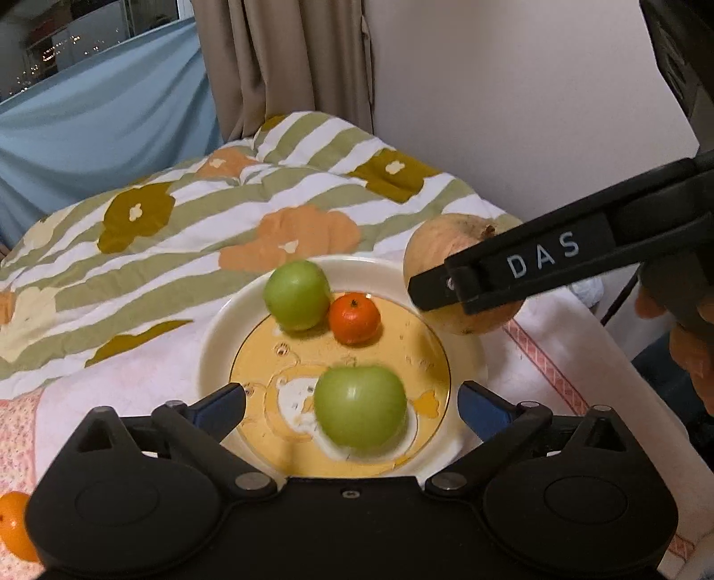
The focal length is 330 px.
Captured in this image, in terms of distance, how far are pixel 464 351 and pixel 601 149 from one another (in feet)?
2.290

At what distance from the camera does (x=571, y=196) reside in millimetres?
670

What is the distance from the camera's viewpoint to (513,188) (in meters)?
0.836

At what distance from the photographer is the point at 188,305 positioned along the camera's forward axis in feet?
1.792

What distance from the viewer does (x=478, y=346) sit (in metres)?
0.214

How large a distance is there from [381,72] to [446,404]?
4.307 feet

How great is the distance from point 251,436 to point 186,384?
0.077m

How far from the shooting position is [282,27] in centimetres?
80.2

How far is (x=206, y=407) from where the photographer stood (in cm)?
10.9

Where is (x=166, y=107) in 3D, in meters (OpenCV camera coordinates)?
(-0.737, -0.808, 0.994)

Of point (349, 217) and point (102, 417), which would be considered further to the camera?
point (349, 217)

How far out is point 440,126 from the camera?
97.4 cm

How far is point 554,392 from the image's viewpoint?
0.221 metres

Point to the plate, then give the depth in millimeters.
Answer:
(214, 330), 237 millimeters

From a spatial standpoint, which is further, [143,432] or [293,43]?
[293,43]

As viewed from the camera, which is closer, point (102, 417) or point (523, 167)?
point (102, 417)

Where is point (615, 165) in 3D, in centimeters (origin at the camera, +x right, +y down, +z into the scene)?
(59.0, -32.3, 51.6)

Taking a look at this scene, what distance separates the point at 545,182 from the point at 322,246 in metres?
0.614
